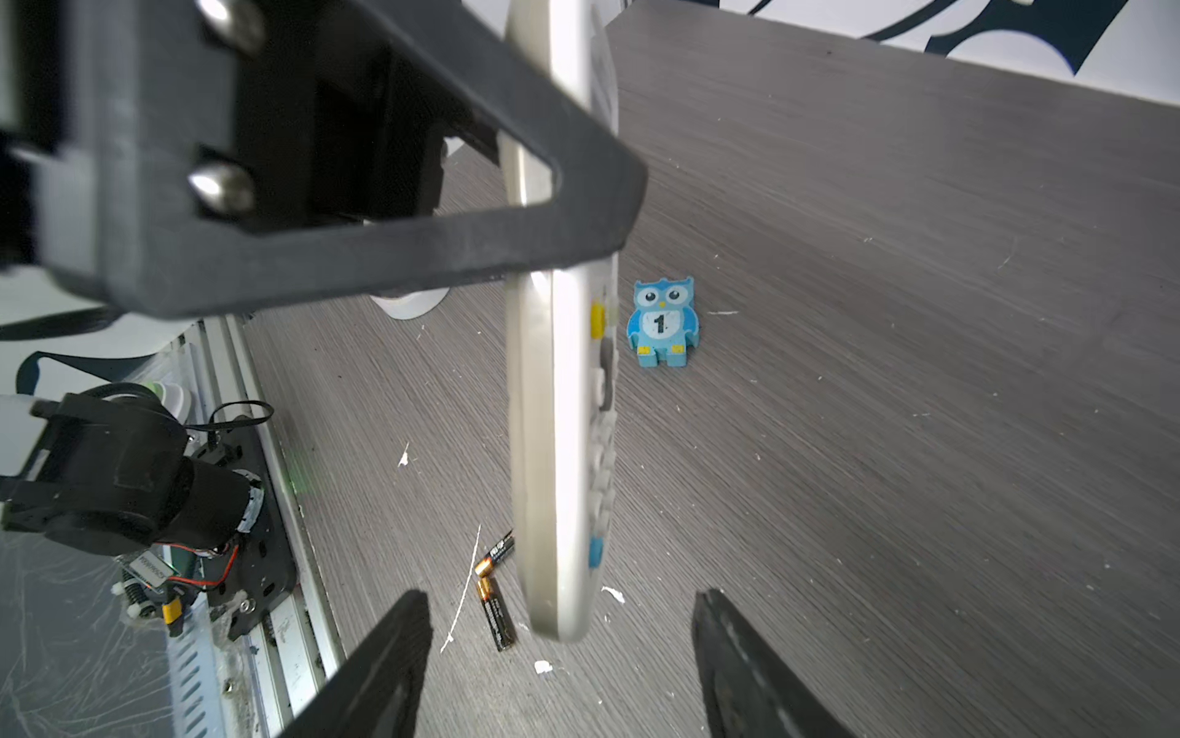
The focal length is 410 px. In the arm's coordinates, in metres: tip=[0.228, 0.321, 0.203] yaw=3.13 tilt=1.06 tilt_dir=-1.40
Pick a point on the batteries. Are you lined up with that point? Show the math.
Batteries: at (496, 552)
Where the gripper would land if lowered vertically: (558, 609)
Gap right in the picture ≈ -0.105 m
Gap up in the picture ≈ 0.048 m
Picture right, in the arm's axes = (cos(yaw), sin(yaw)) = (cos(3.13), sin(3.13)) = (-1.000, 0.012)
Picture up, in the arm's axes = (-sin(yaw), cos(yaw)) = (-0.012, -1.000)
Move = gap right · picture right + gap up · picture up = -0.105 · (-1.000, 0.012) + 0.048 · (-0.012, -1.000) = (0.104, -0.049) m
New position = tip + move = (0.228, 0.321) + (0.104, -0.049) = (0.332, 0.272) m
Distance to move = √(0.104² + (-0.049)²) = 0.115 m
Lined up (within 0.02 m)? 0.115 ≥ 0.02, so no
